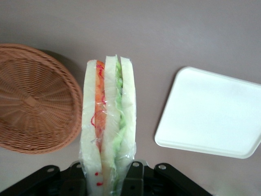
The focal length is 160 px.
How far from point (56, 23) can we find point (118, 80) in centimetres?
33.8

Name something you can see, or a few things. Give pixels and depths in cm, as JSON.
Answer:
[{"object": "basket", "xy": [34, 98], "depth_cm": 42.8}]

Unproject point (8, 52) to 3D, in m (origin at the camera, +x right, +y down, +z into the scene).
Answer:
(-0.275, -0.107, 0.351)

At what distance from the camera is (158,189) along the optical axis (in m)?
0.104

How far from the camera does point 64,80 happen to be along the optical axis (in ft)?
1.203

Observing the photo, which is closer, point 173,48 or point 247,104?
point 173,48

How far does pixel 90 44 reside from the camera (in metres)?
0.396

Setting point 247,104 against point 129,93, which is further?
point 247,104

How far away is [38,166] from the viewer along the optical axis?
522 mm

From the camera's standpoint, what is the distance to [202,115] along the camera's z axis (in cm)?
49.8

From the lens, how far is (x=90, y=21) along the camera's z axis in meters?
0.377

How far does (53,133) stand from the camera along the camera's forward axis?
18.43 inches

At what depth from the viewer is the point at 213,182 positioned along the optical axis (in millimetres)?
615

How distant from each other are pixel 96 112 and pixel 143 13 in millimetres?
347

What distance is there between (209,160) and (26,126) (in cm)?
61.9

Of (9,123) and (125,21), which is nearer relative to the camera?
(125,21)

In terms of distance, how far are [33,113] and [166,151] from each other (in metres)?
0.433

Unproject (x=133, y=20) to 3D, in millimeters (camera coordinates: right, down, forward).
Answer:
(4, -193, 383)
